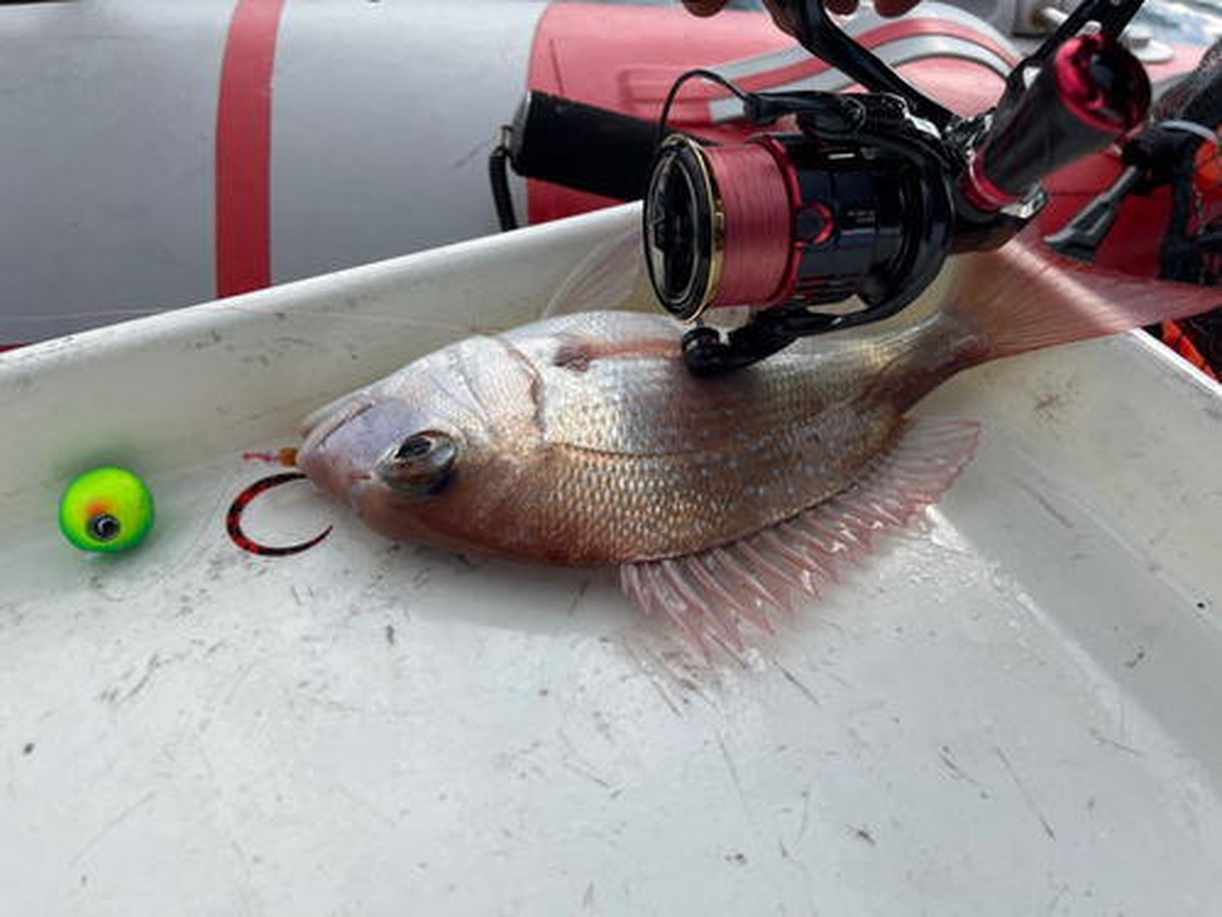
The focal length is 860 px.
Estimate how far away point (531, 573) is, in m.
0.253
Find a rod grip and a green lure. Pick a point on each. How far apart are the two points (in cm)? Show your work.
Rod grip: at (582, 145), depth: about 31.7 cm
Green lure: at (106, 509), depth: about 24.3 cm
Gap in the image plane: about 18.5 cm
Depth gap = 31.7 - 24.3 = 7.4 cm
Distance = sqrt(gap in the image plane^2 + depth gap^2) = sqrt(18.5^2 + 7.4^2) = 19.9 cm
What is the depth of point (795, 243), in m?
0.197
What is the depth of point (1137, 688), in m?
0.238
